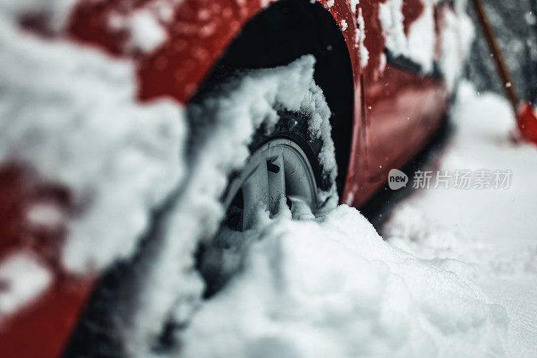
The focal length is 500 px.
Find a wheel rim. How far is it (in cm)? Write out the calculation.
Pixel: (272, 185)
Edge pixels: (224, 220), (308, 160)
Size in the image = sqrt((308 - 224)^2 + (220 - 160)^2) = 103 px
Real size ≈ 30.0 cm
Depth = focal length * real size / size in the image = 500 * 30.0 / 103 = 145.6 cm
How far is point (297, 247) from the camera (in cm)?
118.3
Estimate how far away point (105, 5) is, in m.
0.914
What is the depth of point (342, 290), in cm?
116.7
